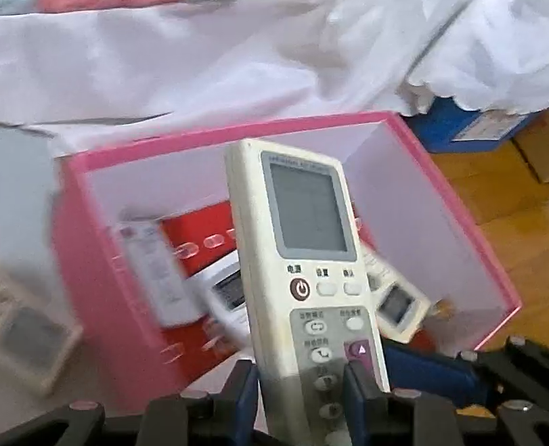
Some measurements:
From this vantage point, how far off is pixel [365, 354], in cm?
15.7cm
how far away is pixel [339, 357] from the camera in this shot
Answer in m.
0.152m
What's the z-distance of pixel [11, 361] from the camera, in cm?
27.1cm
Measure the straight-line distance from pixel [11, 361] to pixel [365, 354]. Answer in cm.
22.5cm
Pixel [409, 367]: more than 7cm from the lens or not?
Yes
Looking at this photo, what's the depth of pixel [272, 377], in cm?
14.3cm
